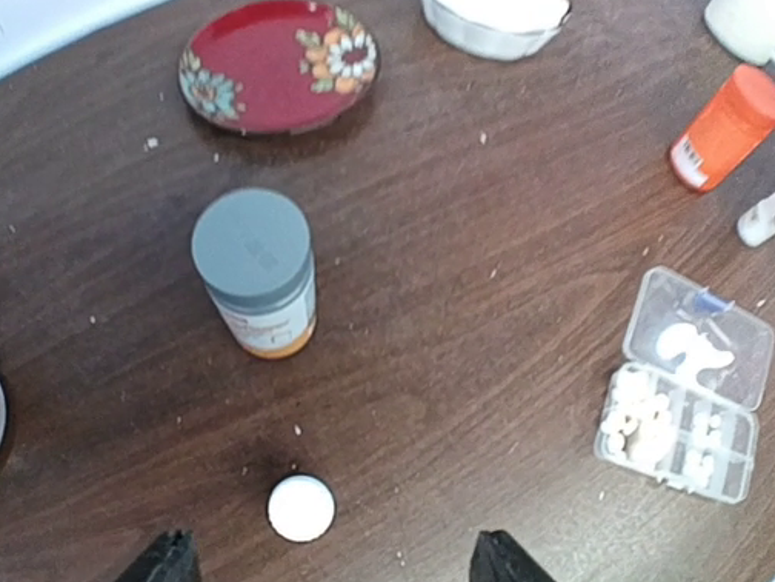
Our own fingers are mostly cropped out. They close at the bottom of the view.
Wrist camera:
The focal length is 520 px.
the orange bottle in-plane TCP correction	right 11.5 in and up 3.6 in
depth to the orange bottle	10.8 in
